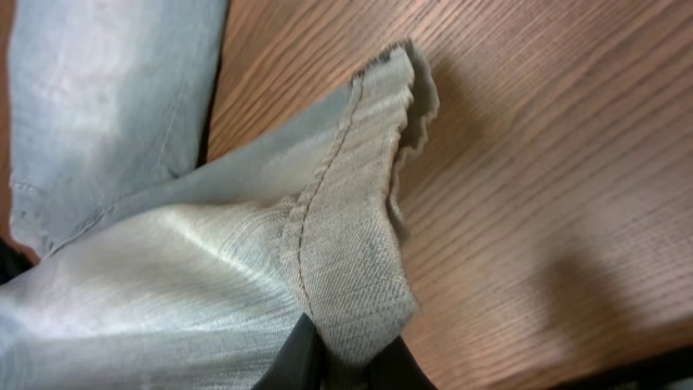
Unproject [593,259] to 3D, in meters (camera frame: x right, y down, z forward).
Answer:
(0.176, 0.046, 0.245)

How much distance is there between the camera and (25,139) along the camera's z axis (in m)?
0.446

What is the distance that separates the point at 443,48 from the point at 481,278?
0.178m

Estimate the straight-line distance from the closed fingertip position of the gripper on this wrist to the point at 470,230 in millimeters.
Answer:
202

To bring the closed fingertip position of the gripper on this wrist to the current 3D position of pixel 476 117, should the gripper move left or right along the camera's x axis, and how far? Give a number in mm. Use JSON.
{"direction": "right", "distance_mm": 93}

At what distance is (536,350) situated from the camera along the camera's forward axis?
0.930ft

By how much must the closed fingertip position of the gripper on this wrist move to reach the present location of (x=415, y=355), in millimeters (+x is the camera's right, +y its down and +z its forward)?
(68, 118, 235)

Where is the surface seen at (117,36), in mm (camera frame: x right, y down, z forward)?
(-219, -152, 338)

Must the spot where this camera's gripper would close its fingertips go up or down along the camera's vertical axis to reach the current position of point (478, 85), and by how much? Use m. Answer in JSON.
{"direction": "up", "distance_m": 0.108}

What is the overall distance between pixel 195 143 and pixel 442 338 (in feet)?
0.970

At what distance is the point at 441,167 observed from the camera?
0.264 metres

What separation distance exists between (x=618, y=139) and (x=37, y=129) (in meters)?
0.593

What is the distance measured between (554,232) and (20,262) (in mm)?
729

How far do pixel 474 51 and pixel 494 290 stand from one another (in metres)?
0.182

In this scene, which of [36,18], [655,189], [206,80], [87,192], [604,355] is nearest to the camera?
[655,189]

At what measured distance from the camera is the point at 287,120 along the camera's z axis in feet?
0.933

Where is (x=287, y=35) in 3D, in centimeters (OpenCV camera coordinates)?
(-4.4, -12.4, 27.4)

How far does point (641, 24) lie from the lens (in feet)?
0.642

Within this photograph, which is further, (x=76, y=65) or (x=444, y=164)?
(x=76, y=65)

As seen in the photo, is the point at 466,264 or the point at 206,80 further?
the point at 206,80

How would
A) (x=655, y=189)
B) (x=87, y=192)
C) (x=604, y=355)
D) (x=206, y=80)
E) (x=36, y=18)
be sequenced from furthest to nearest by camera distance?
(x=87, y=192)
(x=36, y=18)
(x=206, y=80)
(x=604, y=355)
(x=655, y=189)

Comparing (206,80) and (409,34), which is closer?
(409,34)

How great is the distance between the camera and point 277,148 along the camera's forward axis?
0.934 feet

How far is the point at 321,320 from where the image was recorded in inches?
3.20

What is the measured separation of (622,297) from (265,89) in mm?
313

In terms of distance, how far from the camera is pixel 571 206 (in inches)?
9.42

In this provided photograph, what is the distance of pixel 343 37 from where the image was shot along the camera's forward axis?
0.850ft
